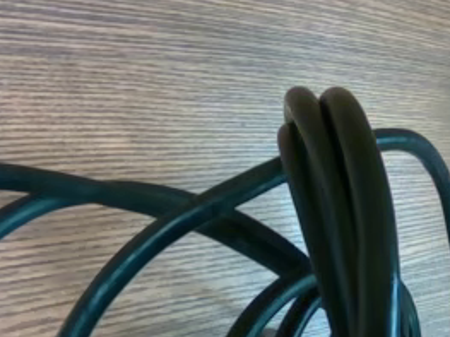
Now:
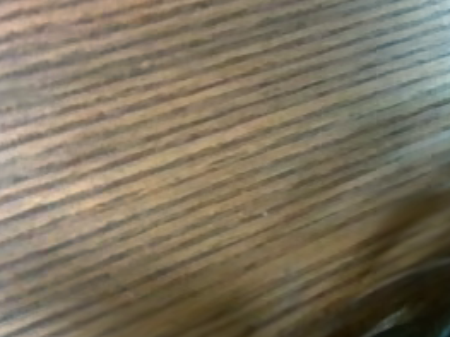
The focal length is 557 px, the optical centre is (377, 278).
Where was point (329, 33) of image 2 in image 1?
out of view
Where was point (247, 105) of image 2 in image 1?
out of view
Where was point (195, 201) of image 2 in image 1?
out of view
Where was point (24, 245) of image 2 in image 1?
out of view
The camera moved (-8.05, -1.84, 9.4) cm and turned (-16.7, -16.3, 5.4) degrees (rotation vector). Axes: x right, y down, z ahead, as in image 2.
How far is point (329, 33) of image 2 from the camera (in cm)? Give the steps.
Match in image 1: out of view, so can't triangulate
Depth by eye ≈ 9.8 cm
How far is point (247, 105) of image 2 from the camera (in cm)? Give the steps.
Match in image 1: out of view, so can't triangulate
Depth by eye ≈ 9.4 cm
